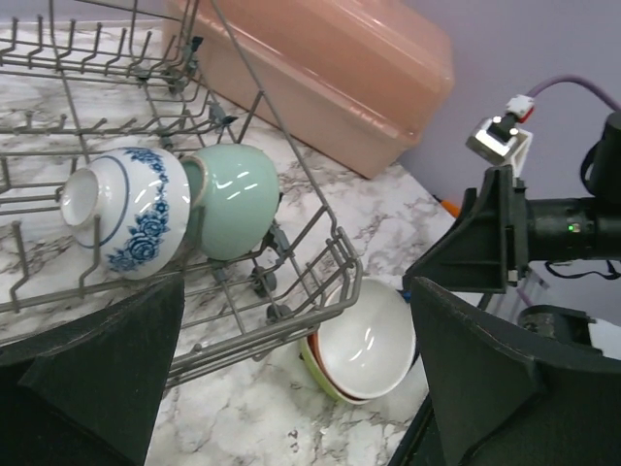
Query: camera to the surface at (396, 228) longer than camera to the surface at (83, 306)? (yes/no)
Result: yes
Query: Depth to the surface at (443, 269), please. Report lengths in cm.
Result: 31.8 cm
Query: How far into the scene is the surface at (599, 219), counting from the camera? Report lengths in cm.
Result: 31.1 cm
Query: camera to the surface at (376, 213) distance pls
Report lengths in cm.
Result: 62.7 cm
